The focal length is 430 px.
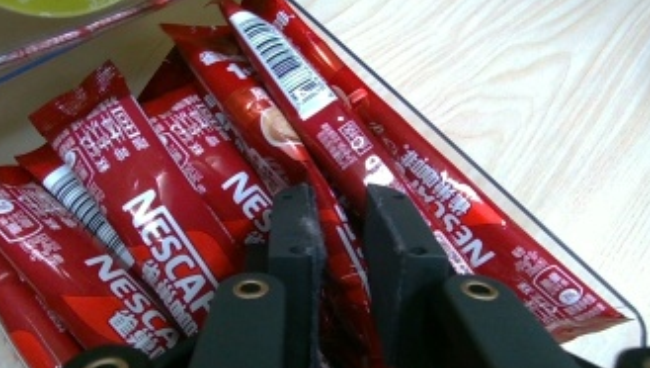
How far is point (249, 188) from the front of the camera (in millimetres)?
96

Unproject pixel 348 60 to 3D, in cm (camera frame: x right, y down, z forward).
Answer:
(0.7, -3.8, 13.2)

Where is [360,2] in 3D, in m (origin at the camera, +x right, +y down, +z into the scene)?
(0.022, -0.116, 0.278)

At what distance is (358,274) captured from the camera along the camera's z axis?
9.2cm

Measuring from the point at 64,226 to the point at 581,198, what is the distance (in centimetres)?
22.5

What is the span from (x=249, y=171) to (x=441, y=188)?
5.7cm

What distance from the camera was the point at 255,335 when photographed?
59 millimetres

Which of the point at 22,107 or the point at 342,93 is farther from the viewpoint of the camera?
the point at 342,93

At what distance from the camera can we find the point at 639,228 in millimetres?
215

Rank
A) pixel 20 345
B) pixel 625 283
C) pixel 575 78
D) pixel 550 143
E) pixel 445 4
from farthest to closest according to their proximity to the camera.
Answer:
1. pixel 445 4
2. pixel 575 78
3. pixel 550 143
4. pixel 625 283
5. pixel 20 345

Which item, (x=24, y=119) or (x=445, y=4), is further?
(x=445, y=4)

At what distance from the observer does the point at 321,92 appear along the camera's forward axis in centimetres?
10.0

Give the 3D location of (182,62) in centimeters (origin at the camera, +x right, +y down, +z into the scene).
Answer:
(-4.3, -3.6, 12.6)

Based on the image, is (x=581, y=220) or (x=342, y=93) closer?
(x=342, y=93)

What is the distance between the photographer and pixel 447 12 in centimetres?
28.6

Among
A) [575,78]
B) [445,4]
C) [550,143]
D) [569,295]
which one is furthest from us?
[445,4]

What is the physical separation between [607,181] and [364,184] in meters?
0.190

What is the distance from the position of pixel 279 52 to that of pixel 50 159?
67 millimetres

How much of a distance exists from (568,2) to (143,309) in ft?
1.134

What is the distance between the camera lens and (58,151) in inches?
4.25

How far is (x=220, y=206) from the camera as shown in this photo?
0.103m

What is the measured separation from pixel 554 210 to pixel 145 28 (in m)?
0.195

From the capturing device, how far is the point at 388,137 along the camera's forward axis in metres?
0.127
